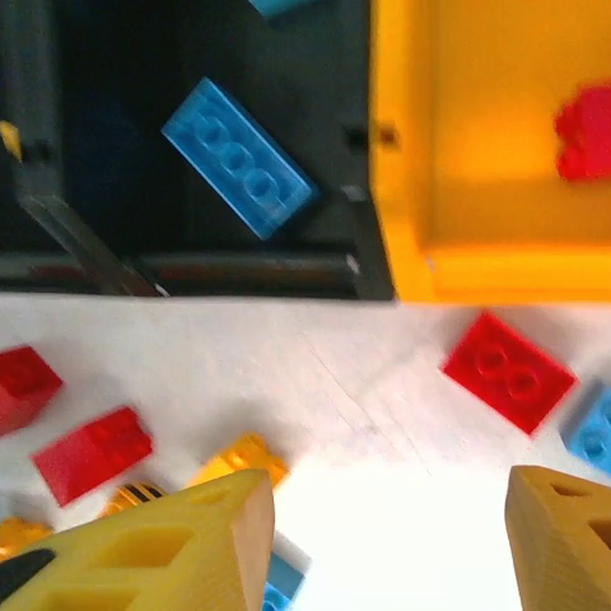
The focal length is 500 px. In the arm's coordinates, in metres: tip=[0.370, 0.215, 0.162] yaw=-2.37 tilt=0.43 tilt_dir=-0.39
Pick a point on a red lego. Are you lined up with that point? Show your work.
Red lego: pixel (494, 362)
Going straight down, the gripper lands at: (441, 361)
Offset right in the image ≈ 0.023 m
Offset up in the image ≈ 0.004 m
Image right, in the arm's axes = (cos(yaw), sin(yaw)) = (cos(-2.37), sin(-2.37)) = (-0.717, -0.697)
Image up, in the arm's axes = (-sin(yaw), cos(yaw)) = (0.697, -0.717)
Move = offset right × image right + offset up × image up = 0.023 × (-0.717, -0.697) + 0.004 × (0.697, -0.717) = (-0.014, -0.019) m
Target = tip + move = (0.370, 0.215) + (-0.014, -0.019) = (0.356, 0.196) m
Distance to move = √((-0.014)² + (-0.019)²) = 0.024 m
Lined up (within 0.02 m)? 0.024 ≥ 0.02, so no
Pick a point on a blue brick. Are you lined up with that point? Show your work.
Blue brick: pixel (211, 130)
Going straight down, the gripper lands at: (441, 361)
Offset right in the image ≈ -0.097 m
Offset up in the image ≈ 0.104 m
Image right, in the arm's axes = (cos(yaw), sin(yaw)) = (cos(-2.37), sin(-2.37)) = (-0.717, -0.697)
Image up, in the arm's axes = (-sin(yaw), cos(yaw)) = (0.697, -0.717)
Move = offset right × image right + offset up × image up = -0.097 × (-0.717, -0.697) + 0.104 × (0.697, -0.717) = (0.142, -0.007) m
Target = tip + move = (0.370, 0.215) + (0.142, -0.007) = (0.512, 0.208) m
Distance to move = √(0.142² + (-0.007)²) = 0.142 m
Lined up (within 0.02 m)? 0.142 ≥ 0.02, so no
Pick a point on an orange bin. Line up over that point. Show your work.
Orange bin: pixel (483, 225)
Going straight down, the gripper lands at: (441, 361)
Offset right in the image ≈ 0.019 m
Offset up in the image ≈ 0.061 m
Image right, in the arm's axes = (cos(yaw), sin(yaw)) = (cos(-2.37), sin(-2.37)) = (-0.717, -0.697)
Image up, in the arm's axes = (-sin(yaw), cos(yaw)) = (0.697, -0.717)
Move = offset right × image right + offset up × image up = 0.019 × (-0.717, -0.697) + 0.061 × (0.697, -0.717) = (0.029, -0.057) m
Target = tip + move = (0.370, 0.215) + (0.029, -0.057) = (0.399, 0.158) m
Distance to move = √(0.029² + (-0.057)²) = 0.064 m
Already lined up (within 0.02 m)? 0.064 ≥ 0.02, so no
